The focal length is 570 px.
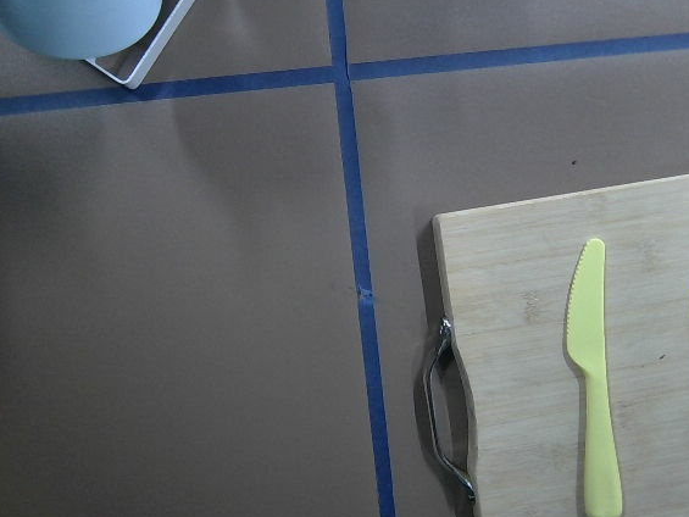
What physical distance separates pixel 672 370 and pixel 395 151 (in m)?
0.216

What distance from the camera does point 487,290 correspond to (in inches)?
13.30

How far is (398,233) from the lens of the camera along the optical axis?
0.348 m

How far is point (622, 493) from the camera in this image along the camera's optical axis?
0.345 meters

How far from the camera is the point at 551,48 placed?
13.65 inches

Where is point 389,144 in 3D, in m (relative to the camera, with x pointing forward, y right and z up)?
(0.346, 0.027, 0.069)

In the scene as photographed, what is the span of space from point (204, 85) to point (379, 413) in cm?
22.6

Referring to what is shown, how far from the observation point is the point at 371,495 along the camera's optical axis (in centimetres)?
35.3

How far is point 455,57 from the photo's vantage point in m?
0.345

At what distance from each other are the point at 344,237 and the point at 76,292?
0.164 meters

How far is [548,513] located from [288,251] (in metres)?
0.228

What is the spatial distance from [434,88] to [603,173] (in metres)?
0.117

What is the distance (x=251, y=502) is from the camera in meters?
0.350

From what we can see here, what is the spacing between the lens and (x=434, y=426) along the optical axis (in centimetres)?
35.2

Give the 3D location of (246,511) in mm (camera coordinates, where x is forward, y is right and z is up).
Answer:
(351, -61, -158)

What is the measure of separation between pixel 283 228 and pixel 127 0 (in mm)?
149

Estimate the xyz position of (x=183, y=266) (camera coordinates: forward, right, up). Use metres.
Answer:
(0.343, -0.097, -0.005)

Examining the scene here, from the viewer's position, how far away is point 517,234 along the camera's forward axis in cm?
33.7
